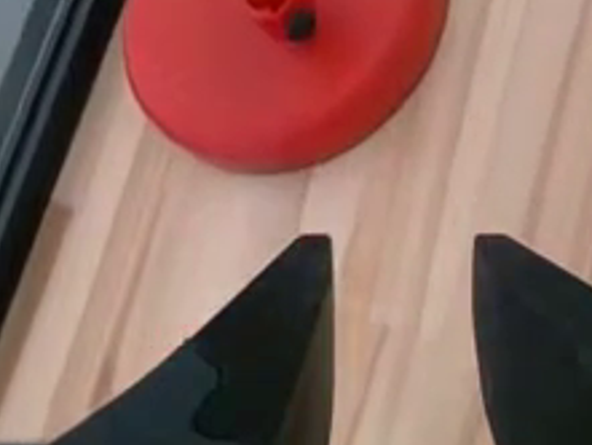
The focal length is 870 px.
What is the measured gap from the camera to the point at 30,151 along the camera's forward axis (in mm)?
407

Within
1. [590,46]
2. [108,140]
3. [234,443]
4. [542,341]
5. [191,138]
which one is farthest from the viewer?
[108,140]

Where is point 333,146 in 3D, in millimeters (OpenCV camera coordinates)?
(15, -31, 342)

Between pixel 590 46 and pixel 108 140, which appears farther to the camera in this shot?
pixel 108 140

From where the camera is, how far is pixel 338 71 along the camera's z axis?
1.078 ft

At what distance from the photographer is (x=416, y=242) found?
1.062ft

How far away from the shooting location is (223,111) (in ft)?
1.14

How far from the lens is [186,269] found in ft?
1.21

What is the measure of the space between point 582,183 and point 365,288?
88mm

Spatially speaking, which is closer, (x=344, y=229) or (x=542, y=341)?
(x=542, y=341)

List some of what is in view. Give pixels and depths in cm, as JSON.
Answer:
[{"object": "red lamp", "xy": [279, 1], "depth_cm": 32.4}]

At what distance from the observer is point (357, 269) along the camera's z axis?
0.33 metres

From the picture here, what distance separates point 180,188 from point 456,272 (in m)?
0.13

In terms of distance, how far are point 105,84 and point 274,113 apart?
0.387 ft

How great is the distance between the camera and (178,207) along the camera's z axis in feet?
1.24

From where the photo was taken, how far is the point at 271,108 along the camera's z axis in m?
0.34

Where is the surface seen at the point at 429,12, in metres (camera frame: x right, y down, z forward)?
(0.052, -0.082, 0.332)

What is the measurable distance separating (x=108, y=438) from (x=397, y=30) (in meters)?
0.28
